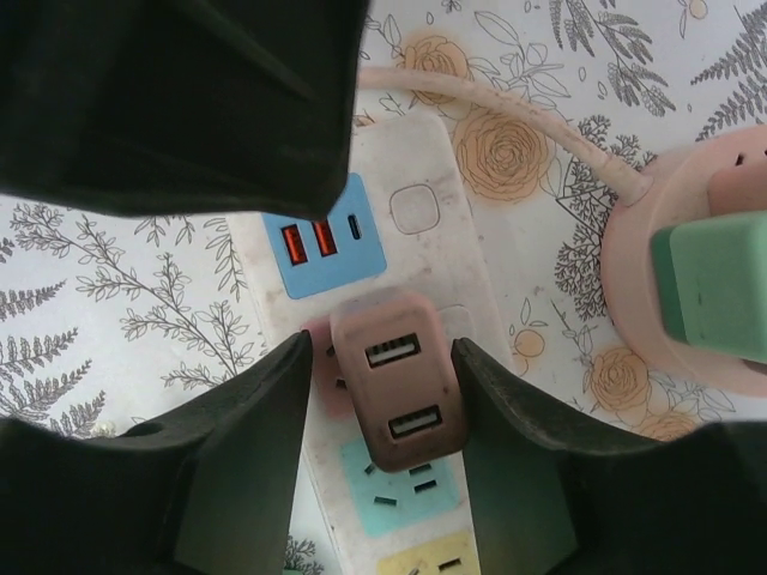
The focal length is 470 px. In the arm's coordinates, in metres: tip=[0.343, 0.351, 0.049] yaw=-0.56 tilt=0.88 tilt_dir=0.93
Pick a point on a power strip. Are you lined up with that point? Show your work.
Power strip: pixel (398, 228)
Going straight down, the gripper lands at: (380, 346)
Error right in the image: about 0.006 m
Error up in the image: about 0.038 m
Image right, in the arm's axes = (cos(yaw), sin(yaw)) = (cos(-0.56), sin(-0.56)) = (0.847, -0.531)
Image up, in the arm's axes = (-sin(yaw), cos(yaw)) = (0.531, 0.847)
Move = error right * image right + error up * image up = 0.006 * (0.847, -0.531) + 0.038 * (0.531, 0.847) = (0.025, 0.029) m
Goal = tip + move = (0.343, 0.351) + (0.025, 0.029) = (0.368, 0.380) m
Length of the move = sqrt(0.025^2 + 0.029^2) = 0.038 m
Lined up (within 0.02 m)? 0.038 >= 0.02, so no
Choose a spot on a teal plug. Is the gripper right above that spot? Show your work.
Teal plug: pixel (710, 262)
Going straight down, the gripper lands at: (380, 346)
Error right in the image: about 0.094 m
Error up in the image: about 0.026 m
Image right, in the arm's axes = (cos(yaw), sin(yaw)) = (cos(-0.56), sin(-0.56)) = (0.847, -0.531)
Image up, in the arm's axes = (-sin(yaw), cos(yaw)) = (0.531, 0.847)
Move = error right * image right + error up * image up = 0.094 * (0.847, -0.531) + 0.026 * (0.531, 0.847) = (0.093, -0.028) m
Goal = tip + move = (0.343, 0.351) + (0.093, -0.028) = (0.436, 0.323) m
Length of the move = sqrt(0.093^2 + (-0.028)^2) = 0.097 m
Lined up (within 0.02 m)? 0.097 >= 0.02, so no
